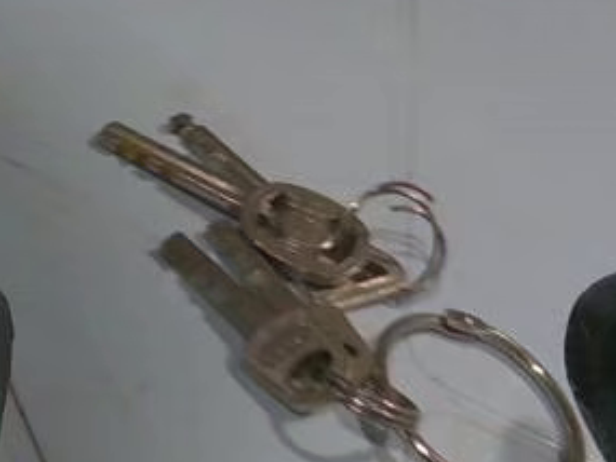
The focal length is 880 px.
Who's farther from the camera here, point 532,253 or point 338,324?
Point 532,253.
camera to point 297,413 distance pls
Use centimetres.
13.2 centimeters.
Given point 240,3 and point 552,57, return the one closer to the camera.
Point 240,3.
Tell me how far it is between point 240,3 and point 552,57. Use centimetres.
10.5 centimeters.
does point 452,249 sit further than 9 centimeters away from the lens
Yes.
